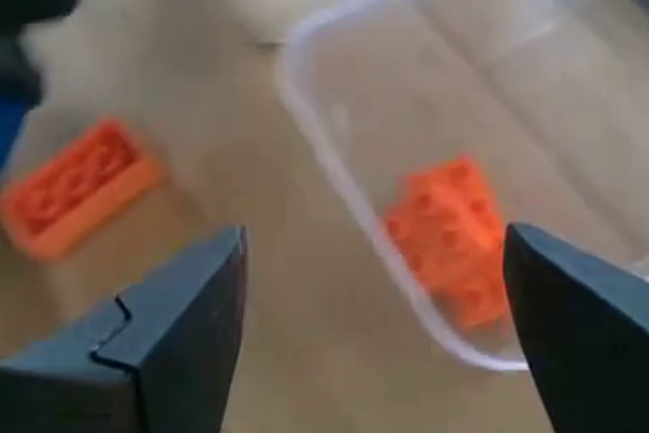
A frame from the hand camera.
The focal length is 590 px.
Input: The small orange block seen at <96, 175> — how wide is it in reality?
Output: 1.5 in
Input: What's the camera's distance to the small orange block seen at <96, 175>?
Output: 10.5 in
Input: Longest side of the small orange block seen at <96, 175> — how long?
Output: 2.6 in
